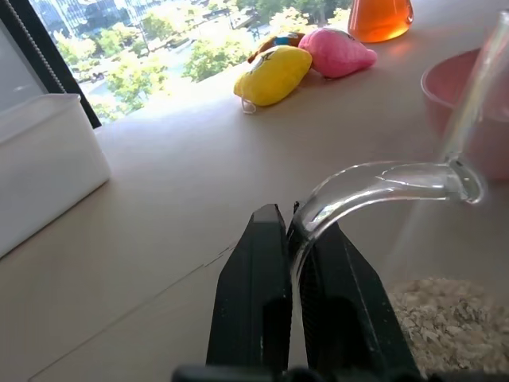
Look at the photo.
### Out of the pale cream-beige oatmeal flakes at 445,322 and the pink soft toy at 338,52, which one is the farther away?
The pink soft toy.

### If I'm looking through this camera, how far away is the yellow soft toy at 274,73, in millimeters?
359 mm.

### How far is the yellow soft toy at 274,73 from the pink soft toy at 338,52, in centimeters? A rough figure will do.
8 cm.

